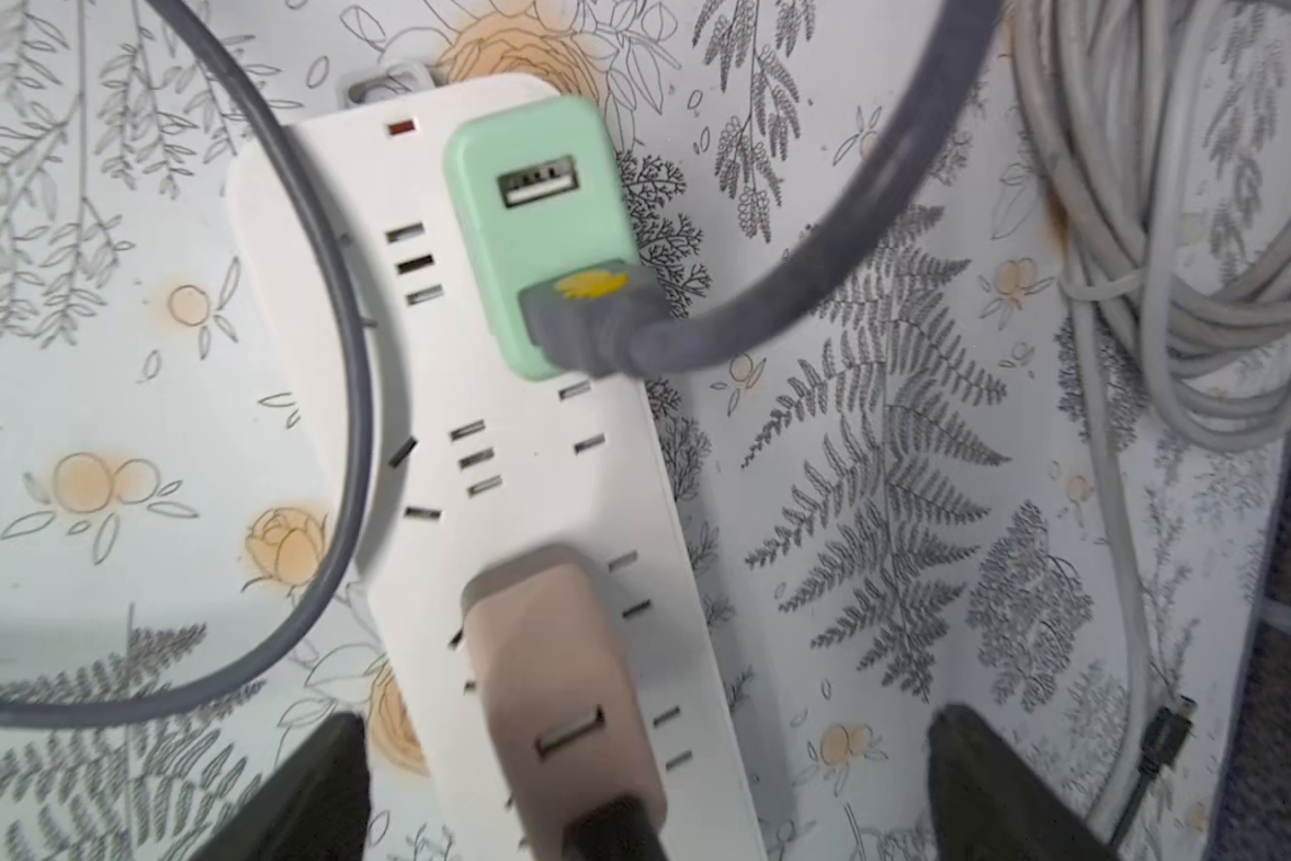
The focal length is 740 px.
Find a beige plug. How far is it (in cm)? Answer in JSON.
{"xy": [539, 635], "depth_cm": 13.6}
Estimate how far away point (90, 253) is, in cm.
16.0
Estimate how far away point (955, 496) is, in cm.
25.0
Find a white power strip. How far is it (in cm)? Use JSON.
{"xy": [517, 466], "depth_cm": 16.6}
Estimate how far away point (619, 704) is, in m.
0.129
